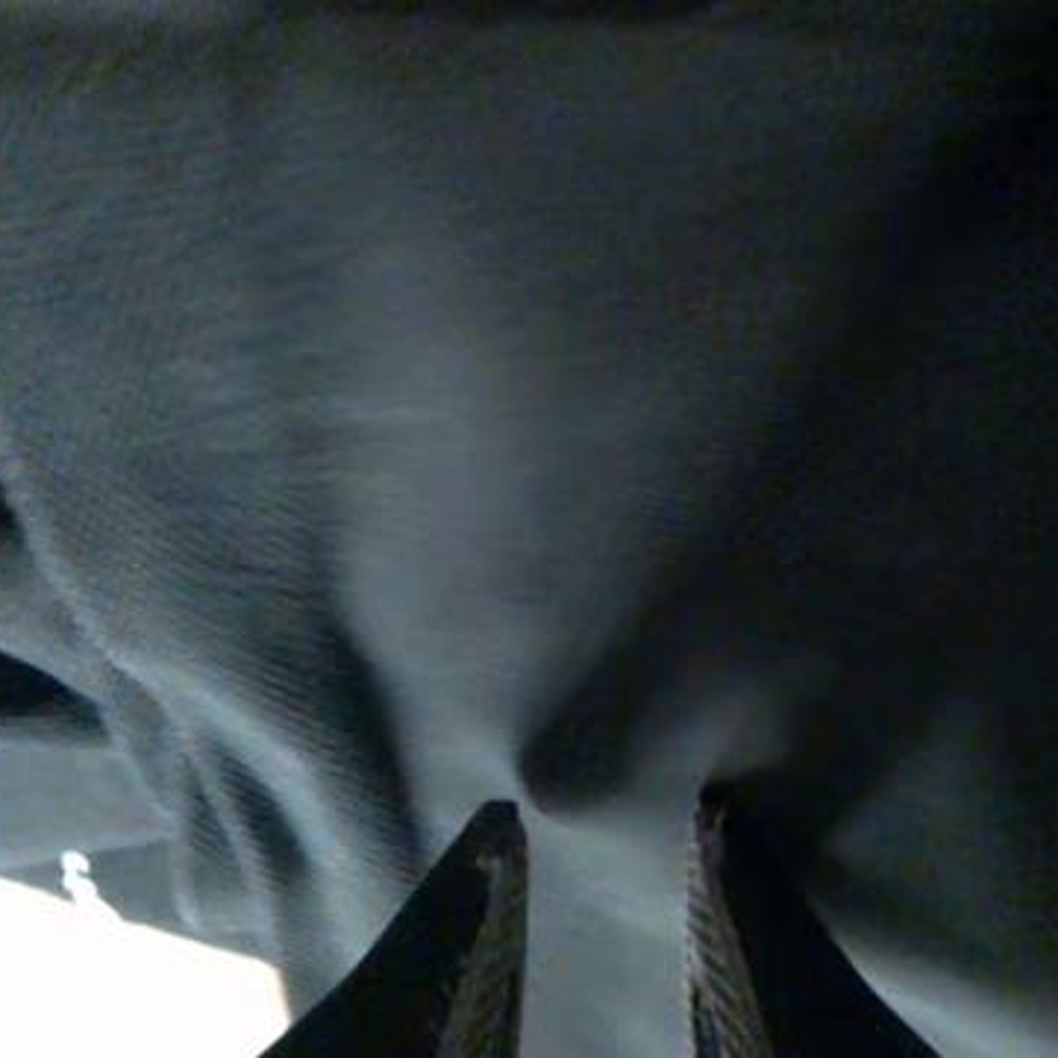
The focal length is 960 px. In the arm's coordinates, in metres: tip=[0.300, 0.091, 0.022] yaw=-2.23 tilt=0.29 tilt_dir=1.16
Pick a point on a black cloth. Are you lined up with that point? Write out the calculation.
Black cloth: pixel (404, 412)
Going straight down, the gripper lands at: (629, 815)
Gap right in the image ≈ -0.025 m
Gap up in the image ≈ 0.041 m
Image right, in the arm's axes = (cos(yaw), sin(yaw)) = (cos(-2.23), sin(-2.23)) = (-0.612, -0.790)
Image up, in the arm's axes = (-sin(yaw), cos(yaw)) = (0.790, -0.612)
Move = gap right · image right + gap up · image up = -0.025 · (-0.612, -0.790) + 0.041 · (0.790, -0.612) = (0.048, -0.005) m
New position = tip + move = (0.300, 0.091) + (0.048, -0.005) = (0.348, 0.086) m
Length of the move = √(0.048² + (-0.005)²) = 0.048 m
Lined up (within 0.02 m)? 0.048 ≥ 0.02, so no
